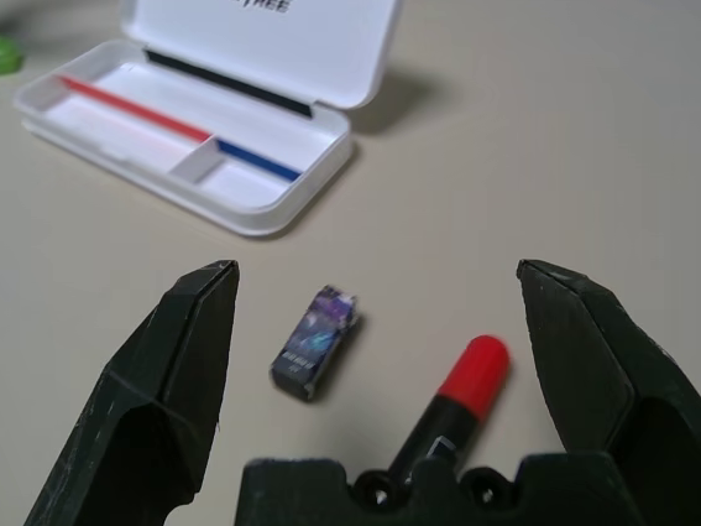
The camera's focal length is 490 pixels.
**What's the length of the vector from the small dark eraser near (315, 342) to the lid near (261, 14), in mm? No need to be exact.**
197

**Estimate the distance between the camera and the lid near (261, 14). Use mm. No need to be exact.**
269

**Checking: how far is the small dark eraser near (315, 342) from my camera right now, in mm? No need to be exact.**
174

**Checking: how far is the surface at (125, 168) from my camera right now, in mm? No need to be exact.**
241

